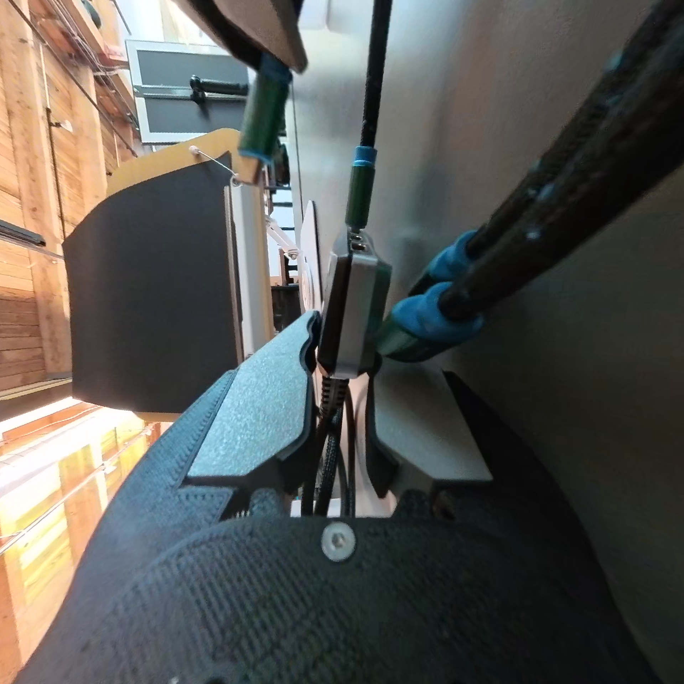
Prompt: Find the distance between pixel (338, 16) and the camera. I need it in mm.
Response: 209 millimetres

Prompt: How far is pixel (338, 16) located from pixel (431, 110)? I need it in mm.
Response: 183 millimetres

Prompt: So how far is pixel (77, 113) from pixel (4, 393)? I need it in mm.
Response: 4275 millimetres

